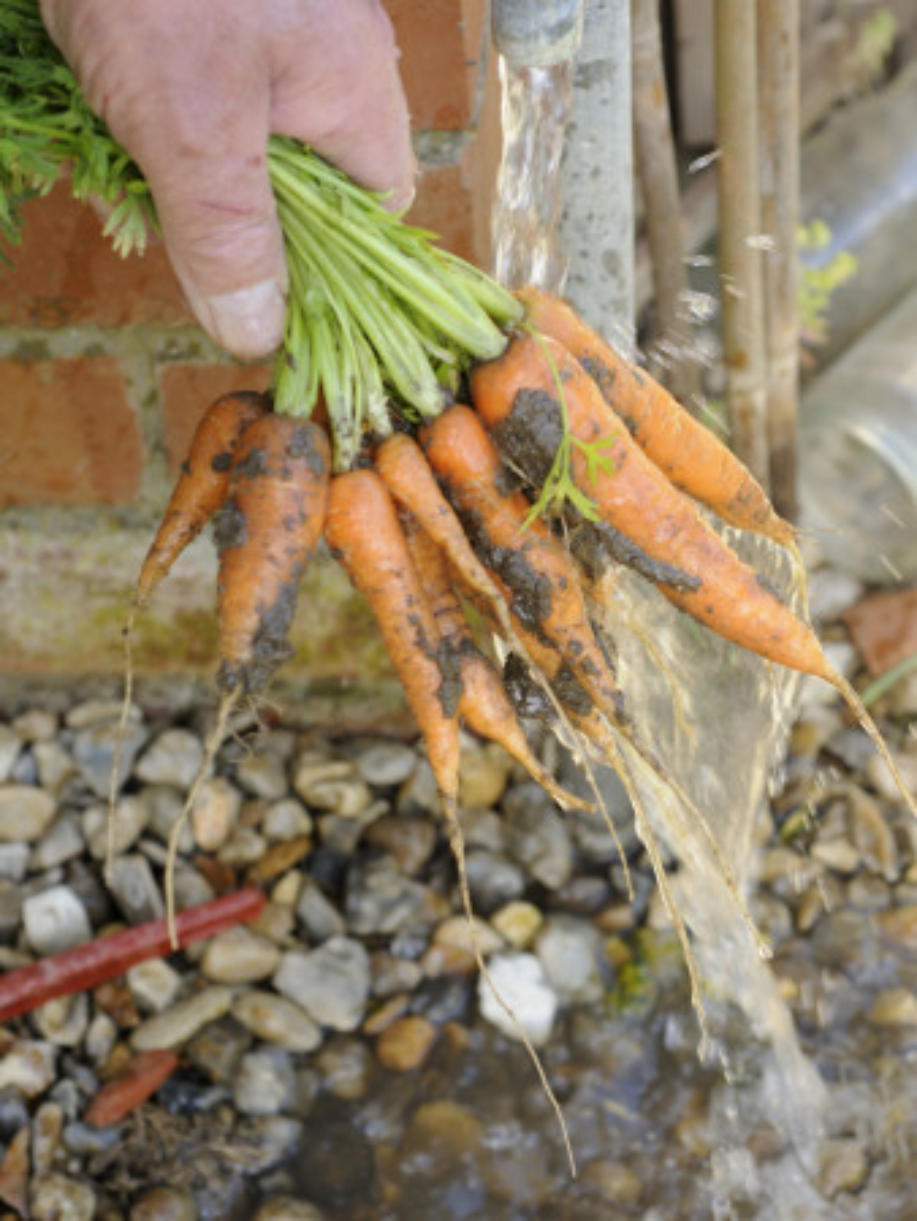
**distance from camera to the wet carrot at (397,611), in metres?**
0.74

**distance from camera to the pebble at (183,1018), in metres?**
0.87

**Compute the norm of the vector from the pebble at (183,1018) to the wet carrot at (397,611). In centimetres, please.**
22

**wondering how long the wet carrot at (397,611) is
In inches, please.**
4

